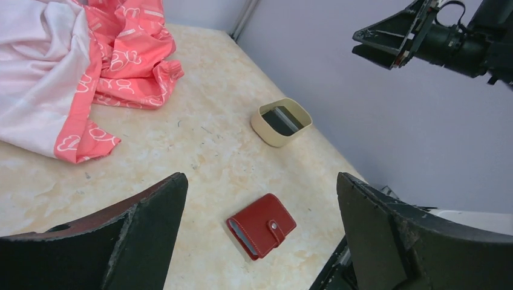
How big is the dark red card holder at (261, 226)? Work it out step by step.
Real span ≈ 7.7 cm
Edge pixels: (247, 206), (278, 246)
Span in the image = √((278 - 247)² + (246 - 206)²) = 51 px
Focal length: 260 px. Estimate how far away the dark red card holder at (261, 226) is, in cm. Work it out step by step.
Depth = focal length · real span / span in the image = 260 · 7.7 / 51 = 39.3 cm
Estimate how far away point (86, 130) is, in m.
0.37
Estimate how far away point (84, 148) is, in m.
0.34
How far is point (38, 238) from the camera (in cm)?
5.3
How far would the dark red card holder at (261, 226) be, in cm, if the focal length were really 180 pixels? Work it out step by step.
Depth = focal length · real span / span in the image = 180 · 7.7 / 51 = 27.2 cm
